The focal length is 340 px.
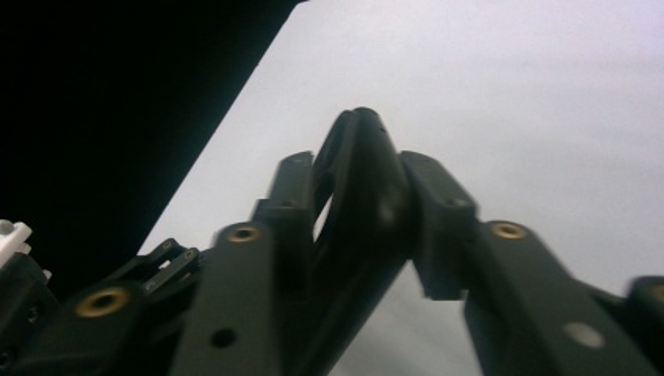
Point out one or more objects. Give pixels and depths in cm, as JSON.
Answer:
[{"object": "case", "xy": [364, 204], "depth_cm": 8.6}]

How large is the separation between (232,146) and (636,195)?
1.351 feet

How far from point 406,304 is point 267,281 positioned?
0.178 m

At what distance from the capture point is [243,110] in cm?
49.1

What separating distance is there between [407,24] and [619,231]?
27.2 centimetres

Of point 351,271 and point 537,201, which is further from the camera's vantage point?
point 537,201

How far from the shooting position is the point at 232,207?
0.391 m

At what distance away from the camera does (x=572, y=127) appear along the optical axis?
206mm

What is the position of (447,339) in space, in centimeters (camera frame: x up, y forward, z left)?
(-8.7, 19.5, -6.6)

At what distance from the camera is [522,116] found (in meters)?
0.229

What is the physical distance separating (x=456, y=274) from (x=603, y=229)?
0.145 meters

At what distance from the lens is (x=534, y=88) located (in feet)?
0.765

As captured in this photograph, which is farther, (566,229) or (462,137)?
(462,137)

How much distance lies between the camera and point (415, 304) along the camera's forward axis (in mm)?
215

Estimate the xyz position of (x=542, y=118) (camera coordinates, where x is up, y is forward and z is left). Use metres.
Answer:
(0.045, 0.220, -0.137)

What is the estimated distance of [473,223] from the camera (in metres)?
0.078

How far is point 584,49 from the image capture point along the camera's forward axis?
224 millimetres

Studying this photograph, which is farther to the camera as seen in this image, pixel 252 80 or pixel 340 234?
pixel 252 80
